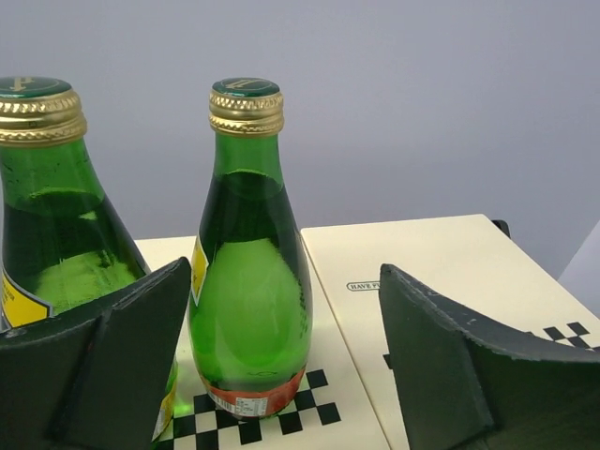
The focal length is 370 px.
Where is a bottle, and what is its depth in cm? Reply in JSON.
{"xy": [250, 297], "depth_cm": 17.0}
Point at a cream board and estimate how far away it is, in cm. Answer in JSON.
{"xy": [459, 255], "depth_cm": 36.8}
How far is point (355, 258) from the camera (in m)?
0.349
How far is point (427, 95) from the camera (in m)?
0.438
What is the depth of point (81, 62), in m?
0.346
